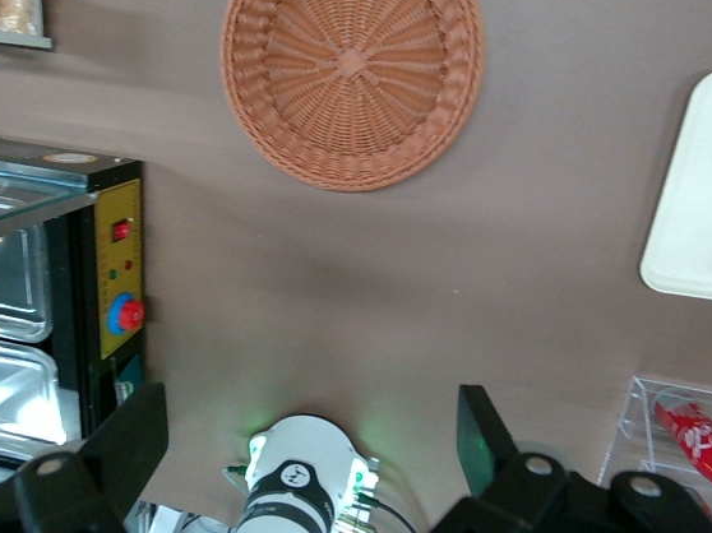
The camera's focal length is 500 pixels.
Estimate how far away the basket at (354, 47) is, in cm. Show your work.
Real size ≈ 29.2 cm
Edge pixels: (222, 56), (484, 56)
Size in pixels = 484 − 222 = 262 px
Depth = focal length × real size ÷ size in pixels = 500 × 29.2 ÷ 262 = 55.7 cm
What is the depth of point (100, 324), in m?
0.636
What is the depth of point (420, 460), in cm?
75.3
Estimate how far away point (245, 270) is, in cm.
70.5
